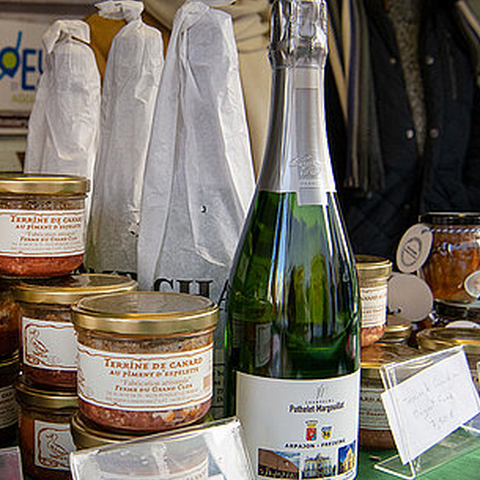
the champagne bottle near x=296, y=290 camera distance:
27 inches
